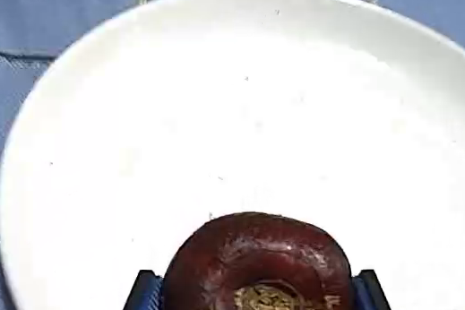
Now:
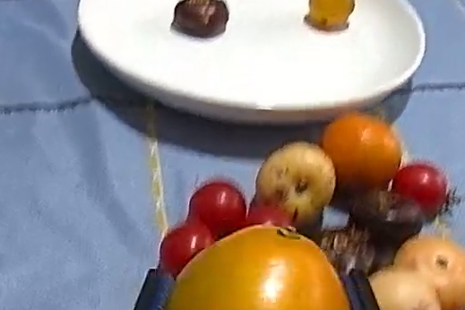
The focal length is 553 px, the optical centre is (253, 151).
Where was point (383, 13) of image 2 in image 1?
out of view
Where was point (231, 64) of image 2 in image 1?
hidden
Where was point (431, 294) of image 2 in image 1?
out of view
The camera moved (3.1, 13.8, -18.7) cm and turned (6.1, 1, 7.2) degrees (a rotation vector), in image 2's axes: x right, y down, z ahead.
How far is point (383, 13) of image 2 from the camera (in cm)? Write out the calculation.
Match in image 1: out of view, so can't triangulate
Depth by eye ≈ 43.9 cm
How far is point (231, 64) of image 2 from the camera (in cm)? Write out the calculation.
Match in image 1: hidden, so can't triangulate
Depth by eye ≈ 39.2 cm
